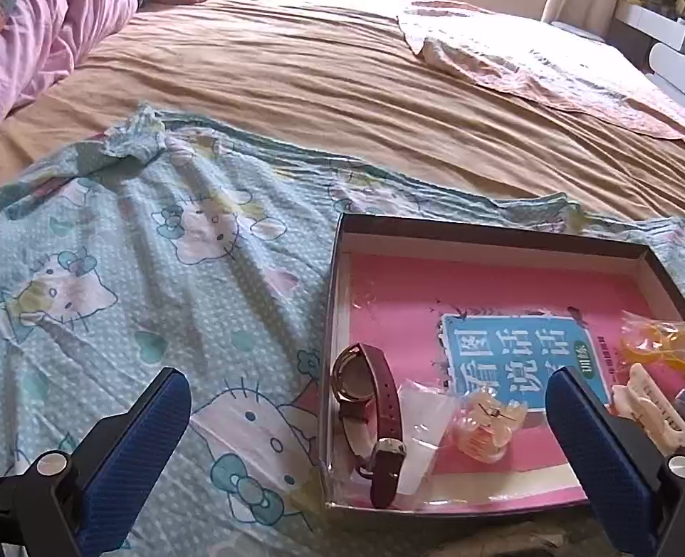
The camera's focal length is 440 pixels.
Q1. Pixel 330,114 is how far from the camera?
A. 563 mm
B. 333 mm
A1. A

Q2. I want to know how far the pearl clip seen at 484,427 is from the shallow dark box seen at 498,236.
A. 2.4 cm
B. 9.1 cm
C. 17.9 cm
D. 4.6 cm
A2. C

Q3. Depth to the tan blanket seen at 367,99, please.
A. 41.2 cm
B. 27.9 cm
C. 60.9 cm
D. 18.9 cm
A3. C

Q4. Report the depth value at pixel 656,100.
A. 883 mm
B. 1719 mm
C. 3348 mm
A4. A

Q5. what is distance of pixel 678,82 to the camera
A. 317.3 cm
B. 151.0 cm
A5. B

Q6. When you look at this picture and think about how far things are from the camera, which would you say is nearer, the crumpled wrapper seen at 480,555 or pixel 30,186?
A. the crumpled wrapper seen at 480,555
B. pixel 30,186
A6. A

